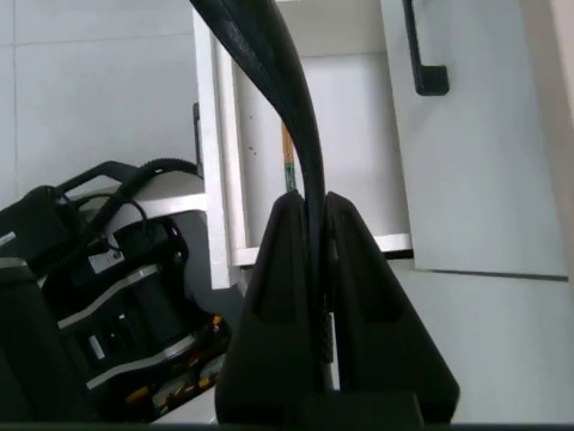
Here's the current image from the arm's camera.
**Which object has the greater depth, the surface at (122, 141) or the open drawer at pixel (350, 132)? Answer in a sentence.**
Measured from the camera, the farther of the surface at (122, 141) and the open drawer at pixel (350, 132) is the surface at (122, 141).

**I want to know how far the surface at (56, 208) is from the camera. Answer in a sentence.**
Along the camera's viewing axis, the surface at (56, 208) is 63.0 cm out.

**For the surface at (466, 384) and the surface at (132, 54), whose distance to the camera is larger? Answer in a sentence.**
Comparing the surface at (466, 384) with the surface at (132, 54), the object at greater depth is the surface at (132, 54).

**Looking at this photo, what's the depth of the surface at (127, 115)? Answer in a sentence.**
Relative to the camera, the surface at (127, 115) sits at a depth of 93.5 cm.

**What's the camera depth reading for the surface at (31, 17)? Answer in a sentence.**
The distance between the camera and the surface at (31, 17) comes out to 96.0 cm.

**please estimate depth for the surface at (41, 31)
Answer in a sentence.**
The camera is separated from the surface at (41, 31) by 95.7 cm.

**How far would I have to move to get from the open drawer at pixel (350, 132) to the surface at (122, 141) in a straight line? Answer in a sentence.**
Taking depth into account, the open drawer at pixel (350, 132) and the surface at (122, 141) are 62.4 cm apart.

